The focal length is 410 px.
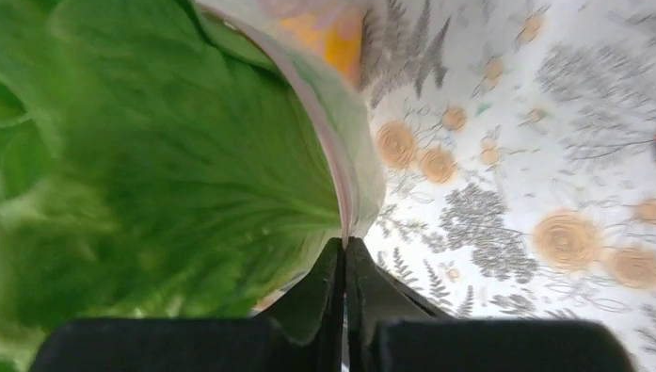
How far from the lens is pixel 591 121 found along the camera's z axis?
0.799 ft

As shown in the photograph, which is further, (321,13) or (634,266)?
(321,13)

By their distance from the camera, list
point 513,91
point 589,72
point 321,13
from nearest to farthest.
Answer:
point 589,72
point 513,91
point 321,13

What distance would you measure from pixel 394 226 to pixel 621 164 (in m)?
0.18

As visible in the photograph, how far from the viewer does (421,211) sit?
33.8 centimetres

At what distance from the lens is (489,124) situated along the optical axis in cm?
28.5

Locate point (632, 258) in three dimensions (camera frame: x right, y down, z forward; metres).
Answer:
(0.192, 0.046, 0.243)

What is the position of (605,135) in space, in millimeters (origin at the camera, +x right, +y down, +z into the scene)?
(170, -31, 240)

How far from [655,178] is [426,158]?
15.0 centimetres

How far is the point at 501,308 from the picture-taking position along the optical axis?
308 mm

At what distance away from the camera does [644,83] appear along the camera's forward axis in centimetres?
22.2

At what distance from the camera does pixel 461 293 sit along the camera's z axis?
1.078 ft

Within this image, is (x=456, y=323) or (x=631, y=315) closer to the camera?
(x=456, y=323)

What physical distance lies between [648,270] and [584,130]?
0.313ft

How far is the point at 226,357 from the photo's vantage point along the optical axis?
0.03 metres

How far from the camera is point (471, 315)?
1.074 feet

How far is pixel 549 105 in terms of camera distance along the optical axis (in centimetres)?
25.7

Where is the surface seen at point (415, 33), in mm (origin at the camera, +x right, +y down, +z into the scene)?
(67, -116, 308)

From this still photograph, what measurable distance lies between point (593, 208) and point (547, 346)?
0.27 metres

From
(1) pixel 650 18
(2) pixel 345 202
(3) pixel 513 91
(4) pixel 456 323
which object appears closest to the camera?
(4) pixel 456 323

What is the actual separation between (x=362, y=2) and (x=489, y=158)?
16.1cm

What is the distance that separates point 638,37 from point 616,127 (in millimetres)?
51

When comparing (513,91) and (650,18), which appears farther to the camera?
(513,91)
